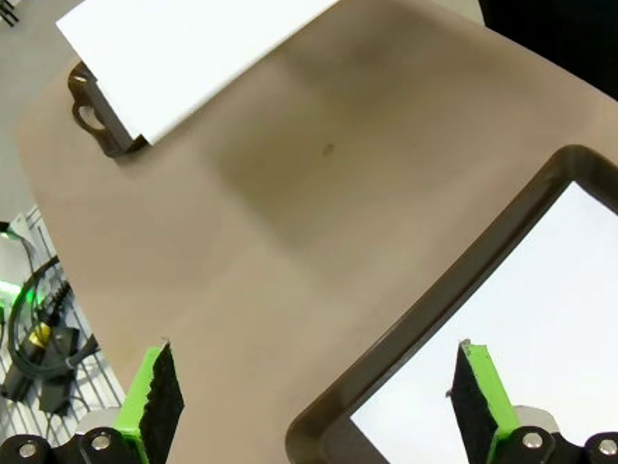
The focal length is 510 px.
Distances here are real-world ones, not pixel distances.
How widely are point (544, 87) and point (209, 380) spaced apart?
0.469 m

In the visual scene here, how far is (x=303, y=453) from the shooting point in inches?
16.27

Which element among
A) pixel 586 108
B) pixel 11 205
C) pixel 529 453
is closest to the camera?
pixel 529 453

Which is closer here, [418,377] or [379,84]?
[418,377]

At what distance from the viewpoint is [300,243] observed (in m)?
0.524

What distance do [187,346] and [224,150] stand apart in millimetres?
242

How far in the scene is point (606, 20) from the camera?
1.848ft

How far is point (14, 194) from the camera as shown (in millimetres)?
2215

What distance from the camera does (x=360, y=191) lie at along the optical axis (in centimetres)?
52.1

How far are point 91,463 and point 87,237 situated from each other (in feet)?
2.036

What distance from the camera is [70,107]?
2.616ft

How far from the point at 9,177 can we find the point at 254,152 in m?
2.274

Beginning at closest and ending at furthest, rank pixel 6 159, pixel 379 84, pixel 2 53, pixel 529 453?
pixel 529 453 < pixel 379 84 < pixel 6 159 < pixel 2 53

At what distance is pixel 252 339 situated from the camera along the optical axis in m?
0.499

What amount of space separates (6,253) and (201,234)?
48.9 cm

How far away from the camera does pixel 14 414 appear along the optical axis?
0.725m

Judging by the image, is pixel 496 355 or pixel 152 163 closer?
pixel 496 355

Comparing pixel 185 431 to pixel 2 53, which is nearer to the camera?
pixel 185 431

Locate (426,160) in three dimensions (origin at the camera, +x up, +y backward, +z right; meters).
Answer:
(0.073, -0.507, 0.121)

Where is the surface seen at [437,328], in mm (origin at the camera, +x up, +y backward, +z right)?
(-86, -430, 113)

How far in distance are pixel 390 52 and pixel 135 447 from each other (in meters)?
0.565

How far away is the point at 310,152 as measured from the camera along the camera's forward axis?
1.851 ft

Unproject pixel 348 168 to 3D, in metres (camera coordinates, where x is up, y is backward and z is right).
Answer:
(0.067, -0.537, 0.042)
